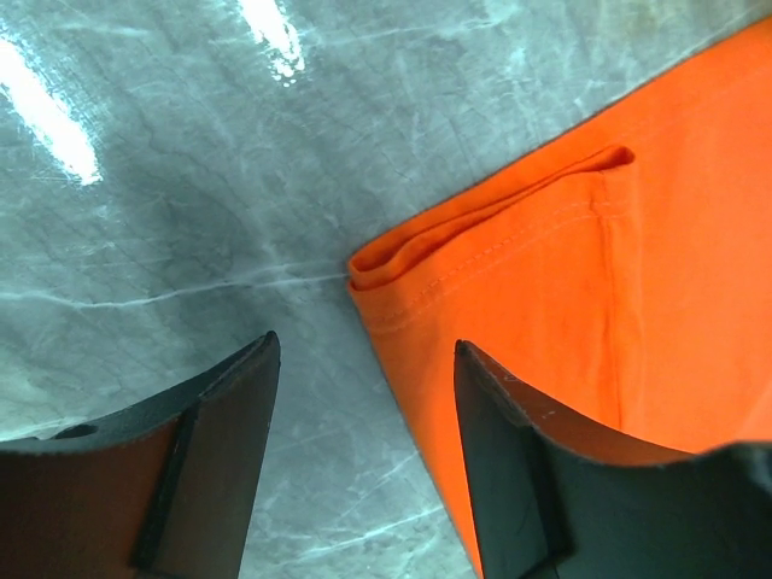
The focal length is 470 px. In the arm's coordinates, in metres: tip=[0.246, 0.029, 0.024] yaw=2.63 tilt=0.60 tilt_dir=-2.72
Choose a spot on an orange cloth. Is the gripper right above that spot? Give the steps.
Orange cloth: pixel (604, 265)
Spot straight below the gripper: (348, 324)
Error right in the picture ≈ 0.104 m
Error up in the picture ≈ 0.011 m
Picture right, in the arm's axes = (cos(yaw), sin(yaw)) = (cos(2.63), sin(2.63)) = (-0.872, 0.490)
Picture up, in the arm's axes = (-sin(yaw), cos(yaw)) = (-0.490, -0.872)
Move = error right × picture right + error up × picture up = 0.104 × (-0.872, 0.490) + 0.011 × (-0.490, -0.872) = (-0.096, 0.041) m
New position = tip + move = (0.246, 0.029) + (-0.096, 0.041) = (0.150, 0.070) m
Length of the move = √((-0.096)² + 0.041²) = 0.104 m
Lined up (within 0.02 m)? 0.104 ≥ 0.02, so no
